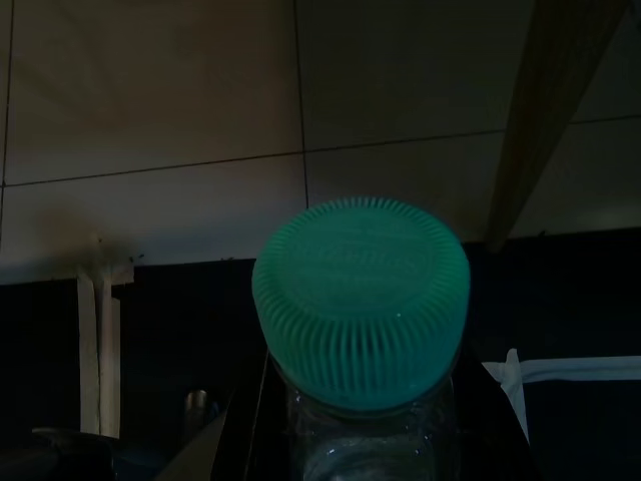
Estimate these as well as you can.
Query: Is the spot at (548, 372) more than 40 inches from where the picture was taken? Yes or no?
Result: No.
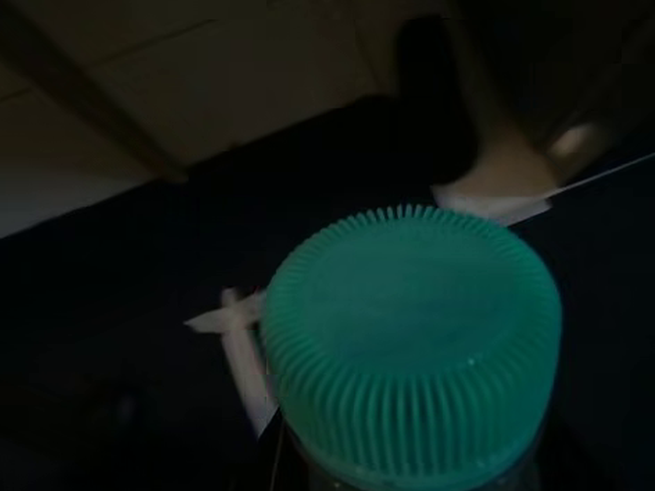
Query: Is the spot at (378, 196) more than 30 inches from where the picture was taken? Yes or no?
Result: No.
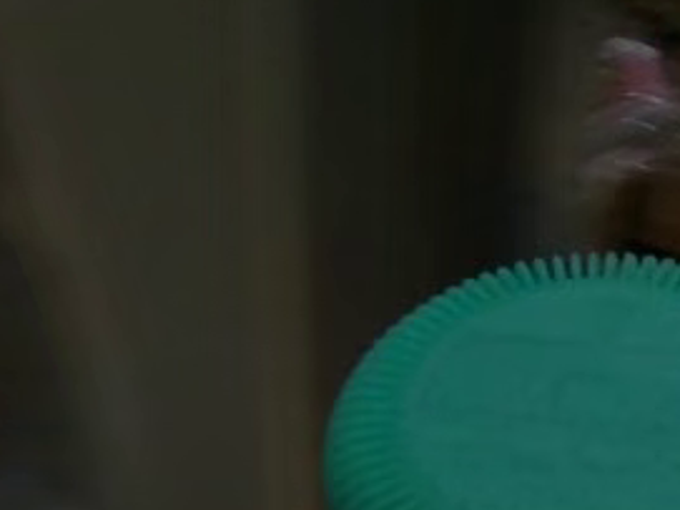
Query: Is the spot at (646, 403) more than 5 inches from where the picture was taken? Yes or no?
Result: No.
